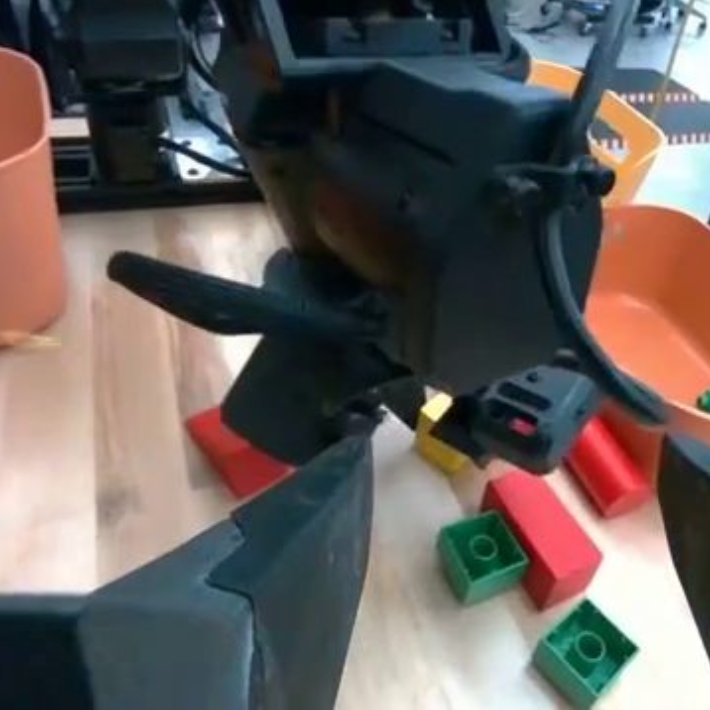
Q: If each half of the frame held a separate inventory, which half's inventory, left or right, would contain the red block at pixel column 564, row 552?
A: right
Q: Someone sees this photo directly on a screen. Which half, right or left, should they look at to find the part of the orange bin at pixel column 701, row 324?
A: right
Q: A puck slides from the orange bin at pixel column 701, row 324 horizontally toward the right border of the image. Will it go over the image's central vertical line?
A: no
